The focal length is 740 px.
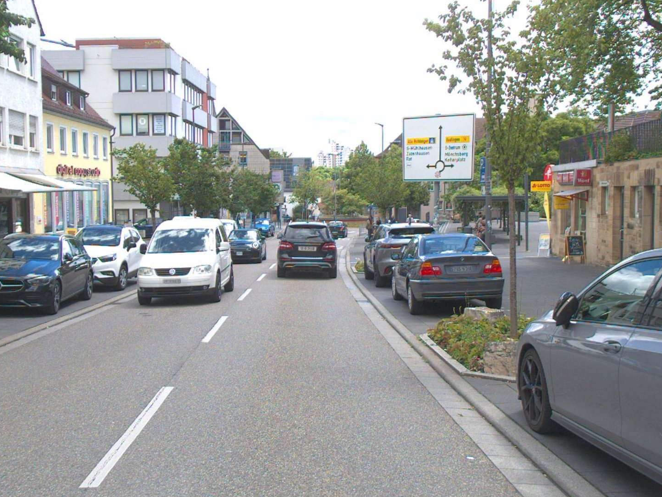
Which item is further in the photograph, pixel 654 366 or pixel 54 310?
pixel 54 310

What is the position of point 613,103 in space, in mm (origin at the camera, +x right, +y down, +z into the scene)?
(9604, -4720, 25629)

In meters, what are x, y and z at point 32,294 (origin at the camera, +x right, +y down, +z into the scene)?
(-5.50, 0.81, 13.50)

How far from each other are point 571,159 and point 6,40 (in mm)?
23980

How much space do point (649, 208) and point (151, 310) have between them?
1388cm

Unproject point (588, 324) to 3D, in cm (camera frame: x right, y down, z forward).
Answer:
(179, 50, 524)

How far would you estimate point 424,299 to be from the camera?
13.6m

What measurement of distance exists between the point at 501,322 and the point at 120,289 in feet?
38.2

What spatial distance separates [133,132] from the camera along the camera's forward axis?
2535 inches

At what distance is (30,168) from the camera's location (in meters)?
28.0

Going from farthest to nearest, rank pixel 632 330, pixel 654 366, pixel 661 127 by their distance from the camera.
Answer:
pixel 661 127, pixel 632 330, pixel 654 366

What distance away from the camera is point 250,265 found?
30.0 m

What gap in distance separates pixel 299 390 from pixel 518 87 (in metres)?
4.34

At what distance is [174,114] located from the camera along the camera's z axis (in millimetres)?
65232

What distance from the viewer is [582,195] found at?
28.1 m

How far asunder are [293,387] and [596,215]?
20474 mm

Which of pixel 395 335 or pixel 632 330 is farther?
pixel 395 335

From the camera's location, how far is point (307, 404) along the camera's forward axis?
6.89 meters

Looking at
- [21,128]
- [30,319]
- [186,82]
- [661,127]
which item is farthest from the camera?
[186,82]

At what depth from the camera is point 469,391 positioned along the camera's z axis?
750 centimetres

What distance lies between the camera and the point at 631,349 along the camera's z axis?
4449 millimetres

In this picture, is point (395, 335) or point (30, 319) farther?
point (30, 319)

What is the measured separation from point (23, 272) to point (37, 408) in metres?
7.61
